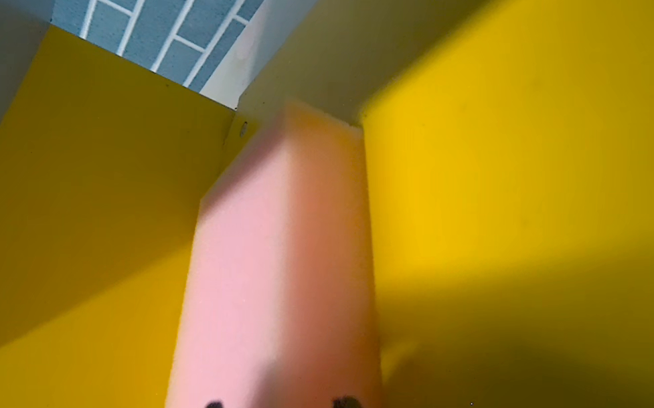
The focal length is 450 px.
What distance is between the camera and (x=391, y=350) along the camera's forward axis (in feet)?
0.386

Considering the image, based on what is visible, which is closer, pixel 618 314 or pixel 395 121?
pixel 618 314

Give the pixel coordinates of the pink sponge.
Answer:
[268,299]

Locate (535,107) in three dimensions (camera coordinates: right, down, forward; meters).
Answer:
(0.044, -0.020, 0.101)

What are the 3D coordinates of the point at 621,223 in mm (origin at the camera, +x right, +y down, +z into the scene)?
(48, 3, 82)

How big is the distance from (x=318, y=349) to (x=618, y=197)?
0.207 feet

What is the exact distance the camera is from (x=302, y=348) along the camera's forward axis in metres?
0.099

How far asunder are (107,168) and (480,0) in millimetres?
198

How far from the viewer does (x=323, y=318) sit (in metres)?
0.108

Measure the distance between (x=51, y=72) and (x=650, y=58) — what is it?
0.262m

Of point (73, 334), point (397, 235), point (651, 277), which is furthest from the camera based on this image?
point (73, 334)

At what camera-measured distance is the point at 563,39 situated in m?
0.100

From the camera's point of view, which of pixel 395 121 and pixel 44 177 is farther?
pixel 44 177

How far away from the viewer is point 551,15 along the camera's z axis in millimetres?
105

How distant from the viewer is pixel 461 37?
0.128 meters

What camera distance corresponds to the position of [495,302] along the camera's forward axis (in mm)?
98

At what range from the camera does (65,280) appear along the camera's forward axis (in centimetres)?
20.5

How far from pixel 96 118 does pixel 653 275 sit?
24.9cm
